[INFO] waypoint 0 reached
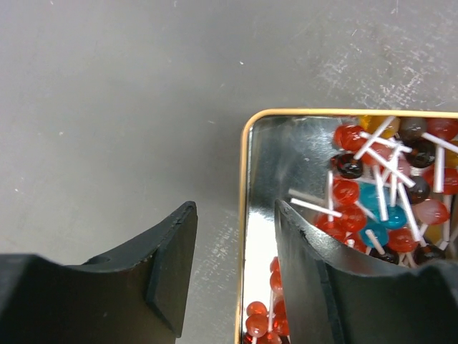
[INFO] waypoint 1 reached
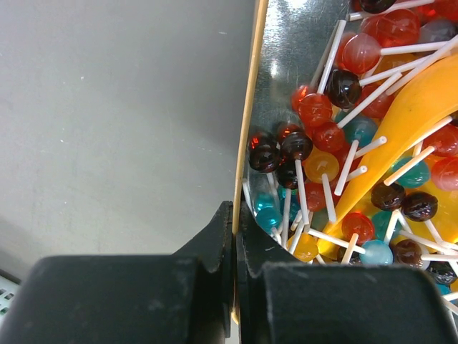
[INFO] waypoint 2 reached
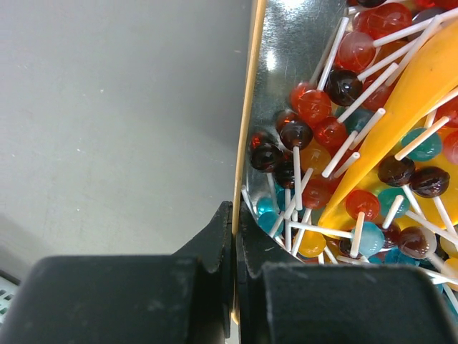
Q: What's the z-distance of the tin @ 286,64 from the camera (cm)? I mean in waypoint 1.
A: It's 13.1 cm away.
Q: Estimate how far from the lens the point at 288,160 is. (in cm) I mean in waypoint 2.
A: 13.2 cm, roughly.
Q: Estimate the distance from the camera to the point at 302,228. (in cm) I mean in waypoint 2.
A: Around 13.4 cm.
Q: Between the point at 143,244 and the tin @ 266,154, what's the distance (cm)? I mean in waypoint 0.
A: It's about 9.3 cm.
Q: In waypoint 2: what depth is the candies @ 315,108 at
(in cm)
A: Its depth is about 11.7 cm.
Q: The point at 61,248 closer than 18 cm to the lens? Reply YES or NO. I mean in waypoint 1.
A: NO.
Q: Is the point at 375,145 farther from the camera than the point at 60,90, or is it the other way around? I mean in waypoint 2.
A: The point at 60,90 is more distant.
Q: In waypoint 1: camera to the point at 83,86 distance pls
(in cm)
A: Maybe 18.2 cm.
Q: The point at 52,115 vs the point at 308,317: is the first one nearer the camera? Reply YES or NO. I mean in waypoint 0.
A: NO.
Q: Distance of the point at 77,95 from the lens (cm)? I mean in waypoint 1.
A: I'd estimate 18.6 cm.
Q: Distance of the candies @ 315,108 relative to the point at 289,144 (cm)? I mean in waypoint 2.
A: Close to 1.9 cm.
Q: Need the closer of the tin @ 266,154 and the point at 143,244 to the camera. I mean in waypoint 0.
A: The point at 143,244 is closer to the camera.
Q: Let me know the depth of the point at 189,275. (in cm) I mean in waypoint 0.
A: Around 12.9 cm.
